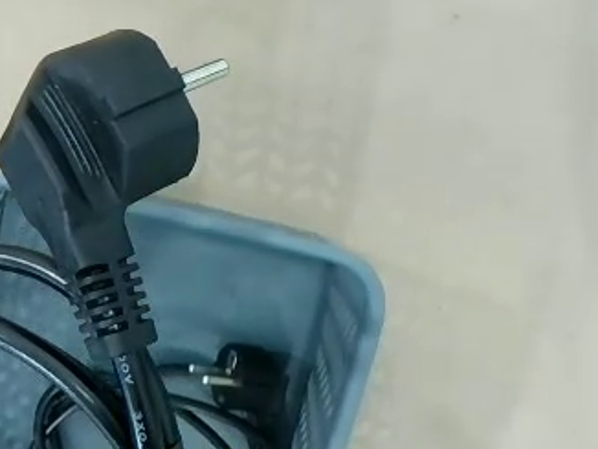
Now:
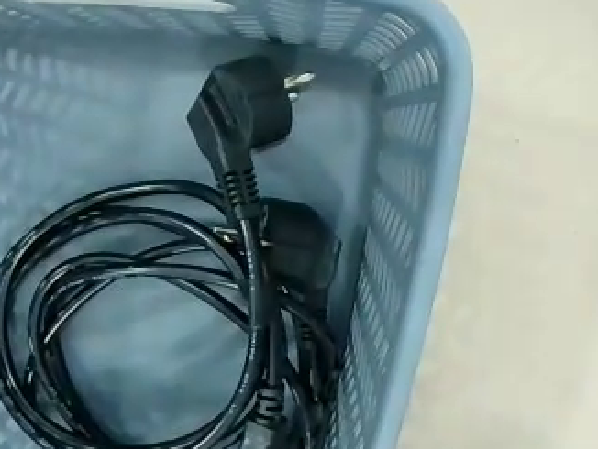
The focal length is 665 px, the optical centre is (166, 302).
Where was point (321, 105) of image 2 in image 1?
[284, 273]
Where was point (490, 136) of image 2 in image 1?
[417, 304]
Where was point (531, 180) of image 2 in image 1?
[446, 340]
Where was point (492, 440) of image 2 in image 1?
out of view
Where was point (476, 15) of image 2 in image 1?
[417, 208]
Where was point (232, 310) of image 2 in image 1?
[199, 424]
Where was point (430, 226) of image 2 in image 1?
[343, 411]
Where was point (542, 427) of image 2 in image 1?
out of view
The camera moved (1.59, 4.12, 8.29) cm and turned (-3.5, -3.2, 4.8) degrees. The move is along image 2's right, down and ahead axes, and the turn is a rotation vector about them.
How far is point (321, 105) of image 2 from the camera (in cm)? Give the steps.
Same point in image 1: (284, 273)
Lens distortion: too large to triangulate
Estimated depth ≈ 27.8 cm
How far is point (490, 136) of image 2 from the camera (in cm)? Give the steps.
Same point in image 1: (417, 304)
Lens distortion: too large to triangulate
Estimated depth ≈ 26.8 cm
